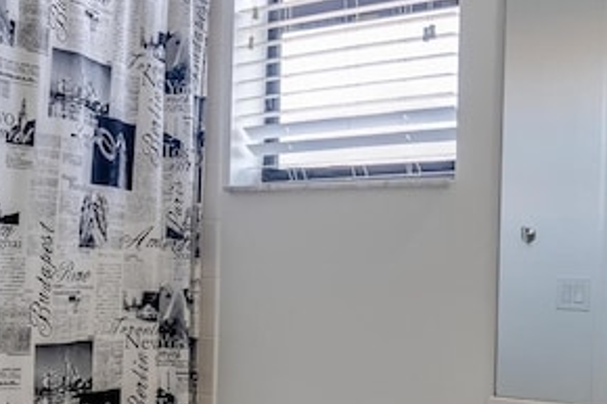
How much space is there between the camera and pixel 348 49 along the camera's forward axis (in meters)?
1.97

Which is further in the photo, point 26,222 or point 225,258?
point 225,258

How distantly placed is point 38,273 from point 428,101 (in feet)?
3.07

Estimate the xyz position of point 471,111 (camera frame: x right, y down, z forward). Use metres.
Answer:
(0.36, -0.19, 1.75)

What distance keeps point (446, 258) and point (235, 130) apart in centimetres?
67

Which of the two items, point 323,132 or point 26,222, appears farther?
point 323,132

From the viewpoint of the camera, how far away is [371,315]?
5.94 feet

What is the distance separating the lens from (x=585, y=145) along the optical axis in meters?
1.63

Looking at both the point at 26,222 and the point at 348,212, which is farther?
the point at 348,212

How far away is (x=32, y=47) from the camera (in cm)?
160

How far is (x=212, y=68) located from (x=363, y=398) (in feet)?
3.08

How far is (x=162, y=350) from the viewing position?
1.88m

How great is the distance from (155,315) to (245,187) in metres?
0.39

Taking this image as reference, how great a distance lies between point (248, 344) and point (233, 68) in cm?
71

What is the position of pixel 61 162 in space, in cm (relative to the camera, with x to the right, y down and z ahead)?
(-50, -8, 165)

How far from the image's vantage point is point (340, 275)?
1.85m

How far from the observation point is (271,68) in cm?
208

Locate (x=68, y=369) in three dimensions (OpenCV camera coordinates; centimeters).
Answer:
(-50, 35, 165)

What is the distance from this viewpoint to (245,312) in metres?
1.98

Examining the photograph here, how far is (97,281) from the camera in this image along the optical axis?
1726mm

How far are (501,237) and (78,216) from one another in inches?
35.3
